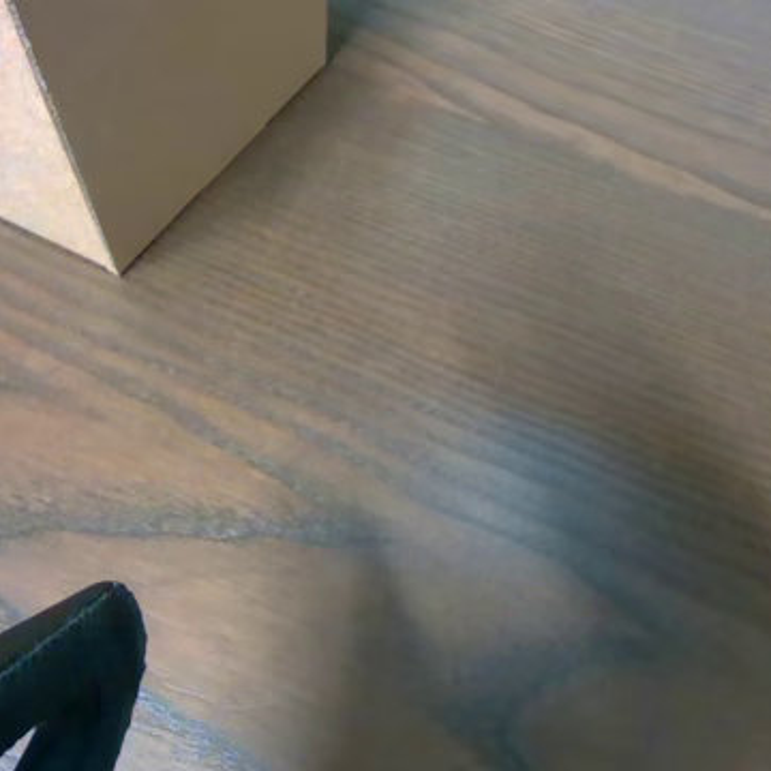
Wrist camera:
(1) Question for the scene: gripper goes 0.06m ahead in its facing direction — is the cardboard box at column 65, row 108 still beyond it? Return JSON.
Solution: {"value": true}
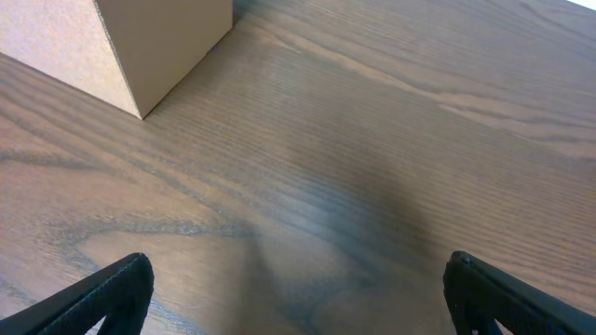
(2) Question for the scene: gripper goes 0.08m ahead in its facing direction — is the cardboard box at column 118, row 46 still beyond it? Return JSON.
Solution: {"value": true}
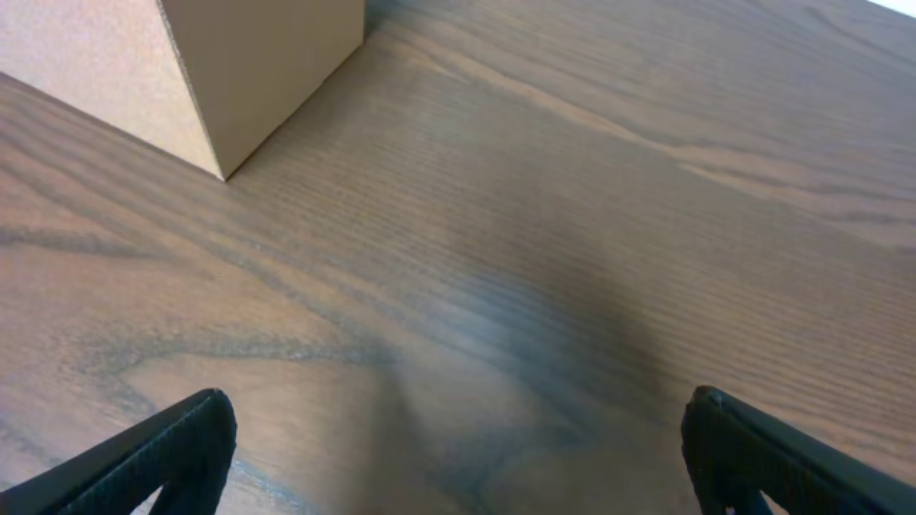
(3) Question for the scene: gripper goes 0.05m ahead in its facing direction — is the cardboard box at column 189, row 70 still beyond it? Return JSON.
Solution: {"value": true}
